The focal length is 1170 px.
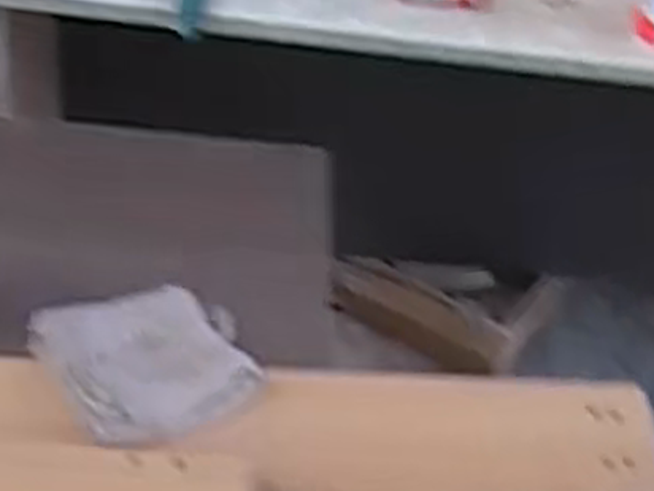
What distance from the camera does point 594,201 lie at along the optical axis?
1601mm

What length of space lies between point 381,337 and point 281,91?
0.624 metres

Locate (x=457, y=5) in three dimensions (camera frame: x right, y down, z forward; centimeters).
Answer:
(13.3, -24.1, 117.3)

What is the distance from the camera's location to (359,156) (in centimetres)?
137.1

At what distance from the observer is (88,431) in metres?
0.917

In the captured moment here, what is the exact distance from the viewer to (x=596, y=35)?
1.164 metres

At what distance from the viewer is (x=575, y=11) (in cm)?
117.5

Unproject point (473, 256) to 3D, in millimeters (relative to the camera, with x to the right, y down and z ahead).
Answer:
(218, 16, 1720)

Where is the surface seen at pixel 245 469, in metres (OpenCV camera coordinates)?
(-0.059, 0.164, 0.865)

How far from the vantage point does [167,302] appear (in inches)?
39.82

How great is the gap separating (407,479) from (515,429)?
0.102 metres

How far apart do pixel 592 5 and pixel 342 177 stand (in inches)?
15.29

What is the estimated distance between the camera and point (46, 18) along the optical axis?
3.701ft

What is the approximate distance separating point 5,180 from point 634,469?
693 millimetres

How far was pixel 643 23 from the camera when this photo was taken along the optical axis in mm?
1150

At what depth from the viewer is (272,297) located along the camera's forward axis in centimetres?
135.7
